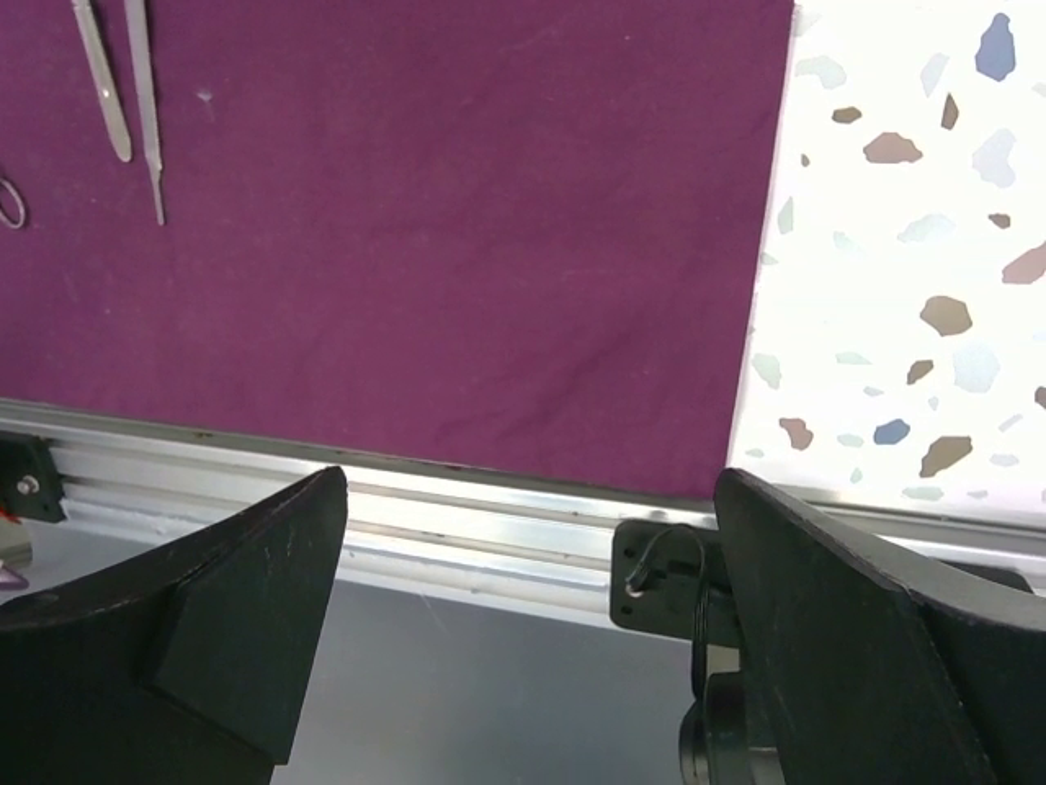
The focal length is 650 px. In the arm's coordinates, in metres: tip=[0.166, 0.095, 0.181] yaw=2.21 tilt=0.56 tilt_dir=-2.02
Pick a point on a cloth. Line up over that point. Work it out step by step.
Cloth: at (460, 237)
Where the gripper would land: (636, 306)
Error right in the picture ≈ -0.087 m
Error up in the picture ≈ 0.029 m
Picture right, in the arm's axes = (cos(yaw), sin(yaw)) = (cos(2.21), sin(2.21)) = (-0.597, 0.803)
Picture up, in the arm's axes = (-sin(yaw), cos(yaw)) = (-0.803, -0.597)
Move = error right × picture right + error up × picture up = -0.087 × (-0.597, 0.803) + 0.029 × (-0.803, -0.597) = (0.029, -0.087) m
New position = tip + move = (0.166, 0.095) + (0.029, -0.087) = (0.195, 0.008) m
Length of the move = √(0.029² + (-0.087)²) = 0.092 m
Lined up to begin with (within 0.02 m)? 0.092 ≥ 0.02, so no
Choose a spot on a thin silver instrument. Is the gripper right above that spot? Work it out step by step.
Thin silver instrument: at (151, 118)
Where the gripper would land: (636, 306)
Error right in the picture ≈ -0.252 m
Error up in the picture ≈ 0.085 m
Picture right, in the arm's axes = (cos(yaw), sin(yaw)) = (cos(2.21), sin(2.21)) = (-0.597, 0.803)
Picture up, in the arm's axes = (-sin(yaw), cos(yaw)) = (-0.803, -0.597)
Move = error right × picture right + error up × picture up = -0.252 × (-0.597, 0.803) + 0.085 × (-0.803, -0.597) = (0.082, -0.253) m
New position = tip + move = (0.166, 0.095) + (0.082, -0.253) = (0.248, -0.158) m
Length of the move = √(0.082² + (-0.253)²) = 0.266 m
Lined up (within 0.02 m)? 0.266 ≥ 0.02, so no
